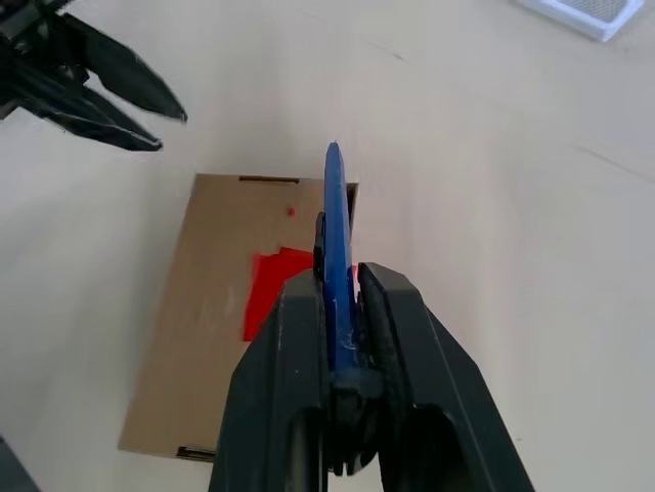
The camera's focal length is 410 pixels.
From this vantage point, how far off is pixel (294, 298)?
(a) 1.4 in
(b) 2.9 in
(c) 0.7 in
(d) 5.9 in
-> (b)
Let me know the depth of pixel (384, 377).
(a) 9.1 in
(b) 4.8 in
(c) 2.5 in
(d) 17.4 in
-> (c)
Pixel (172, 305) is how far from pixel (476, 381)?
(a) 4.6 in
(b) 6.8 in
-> (b)
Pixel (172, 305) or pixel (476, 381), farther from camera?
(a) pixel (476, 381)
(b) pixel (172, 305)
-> (b)
